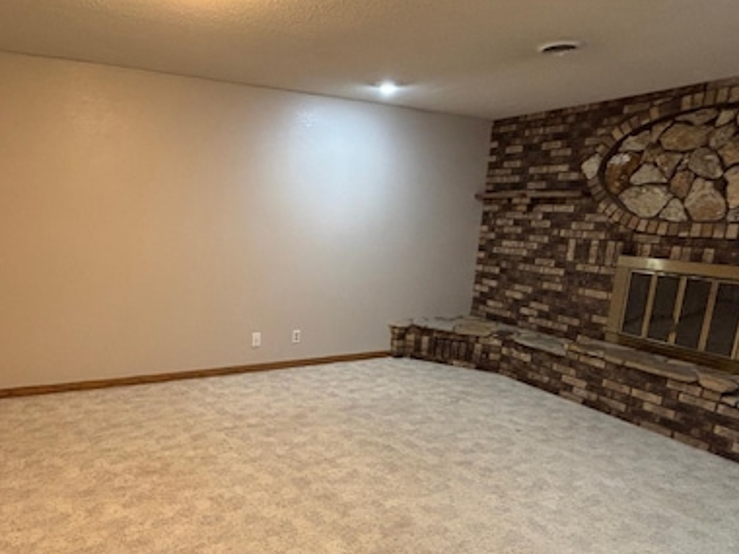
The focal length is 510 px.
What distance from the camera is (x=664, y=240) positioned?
4430mm

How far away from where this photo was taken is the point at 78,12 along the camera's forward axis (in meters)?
2.53

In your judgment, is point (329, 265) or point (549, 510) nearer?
point (549, 510)

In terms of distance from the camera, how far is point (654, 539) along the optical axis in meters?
2.50

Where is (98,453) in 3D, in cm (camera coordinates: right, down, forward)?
(-153, 99, 257)

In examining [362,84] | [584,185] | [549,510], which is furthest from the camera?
[584,185]

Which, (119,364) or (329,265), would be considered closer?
(119,364)

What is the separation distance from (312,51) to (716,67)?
2504mm

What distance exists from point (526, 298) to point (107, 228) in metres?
3.91

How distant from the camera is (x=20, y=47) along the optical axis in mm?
3037

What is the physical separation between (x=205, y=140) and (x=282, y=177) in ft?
2.39

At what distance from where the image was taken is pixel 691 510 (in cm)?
284

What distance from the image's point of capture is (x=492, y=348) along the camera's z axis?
5.07 metres

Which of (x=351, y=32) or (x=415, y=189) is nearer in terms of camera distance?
(x=351, y=32)

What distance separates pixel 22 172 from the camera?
320cm

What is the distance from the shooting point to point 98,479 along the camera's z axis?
232 cm

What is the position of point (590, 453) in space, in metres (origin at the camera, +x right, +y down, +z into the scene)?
(1.31, 1.11, 3.39)

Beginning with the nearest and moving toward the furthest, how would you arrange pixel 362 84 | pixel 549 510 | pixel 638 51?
pixel 549 510 → pixel 638 51 → pixel 362 84

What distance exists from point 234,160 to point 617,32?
2597 mm

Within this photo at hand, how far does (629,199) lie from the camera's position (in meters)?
4.65

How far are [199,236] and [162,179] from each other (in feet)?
1.69

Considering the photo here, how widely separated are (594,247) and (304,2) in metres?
3.36

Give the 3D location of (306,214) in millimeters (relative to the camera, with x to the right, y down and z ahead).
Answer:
(-609, -539, 4548)
